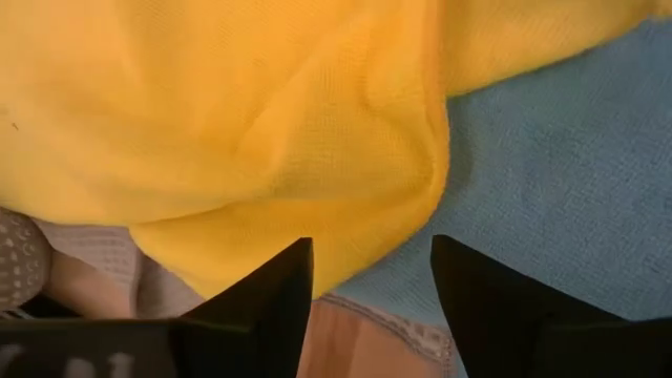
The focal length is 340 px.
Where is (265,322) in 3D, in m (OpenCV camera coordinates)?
(-0.013, 0.023, 0.061)

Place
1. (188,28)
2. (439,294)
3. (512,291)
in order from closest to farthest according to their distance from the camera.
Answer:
(512,291) → (439,294) → (188,28)

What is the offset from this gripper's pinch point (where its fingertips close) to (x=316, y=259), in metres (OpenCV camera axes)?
(-0.019, 0.008, 0.026)

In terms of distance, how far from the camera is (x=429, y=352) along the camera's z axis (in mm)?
150

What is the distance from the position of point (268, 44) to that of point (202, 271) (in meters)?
0.11

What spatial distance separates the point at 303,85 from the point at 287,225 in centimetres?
5.8

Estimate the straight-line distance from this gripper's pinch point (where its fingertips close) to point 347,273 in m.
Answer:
0.03

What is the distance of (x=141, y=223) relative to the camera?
0.544 ft

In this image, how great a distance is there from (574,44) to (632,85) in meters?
0.02

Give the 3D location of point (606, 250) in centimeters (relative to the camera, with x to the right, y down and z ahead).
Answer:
(8.8, 1.9, 11.1)

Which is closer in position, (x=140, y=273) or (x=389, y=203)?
(x=389, y=203)

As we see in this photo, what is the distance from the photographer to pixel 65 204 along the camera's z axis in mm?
186

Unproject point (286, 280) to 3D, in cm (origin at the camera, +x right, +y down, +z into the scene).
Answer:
(-1.2, 1.9, 7.4)

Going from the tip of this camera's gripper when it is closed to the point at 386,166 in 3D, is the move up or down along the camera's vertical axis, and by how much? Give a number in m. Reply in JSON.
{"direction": "up", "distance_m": 0.028}

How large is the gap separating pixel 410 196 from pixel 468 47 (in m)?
0.05

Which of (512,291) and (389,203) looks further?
(389,203)

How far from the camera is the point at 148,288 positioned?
23.8cm

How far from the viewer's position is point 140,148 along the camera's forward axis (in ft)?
0.49

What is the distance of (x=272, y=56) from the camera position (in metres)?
0.14

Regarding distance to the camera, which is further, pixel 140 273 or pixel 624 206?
pixel 140 273

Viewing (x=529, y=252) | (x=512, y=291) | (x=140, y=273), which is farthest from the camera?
(x=140, y=273)

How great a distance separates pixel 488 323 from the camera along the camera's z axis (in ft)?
0.24

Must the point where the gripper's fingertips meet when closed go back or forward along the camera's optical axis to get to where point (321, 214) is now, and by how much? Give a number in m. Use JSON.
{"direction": "forward", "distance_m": 0.028}

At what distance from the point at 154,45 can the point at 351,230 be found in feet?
0.43

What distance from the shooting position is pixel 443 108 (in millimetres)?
112

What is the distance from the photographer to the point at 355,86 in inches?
4.69

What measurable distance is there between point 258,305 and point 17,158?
233 millimetres
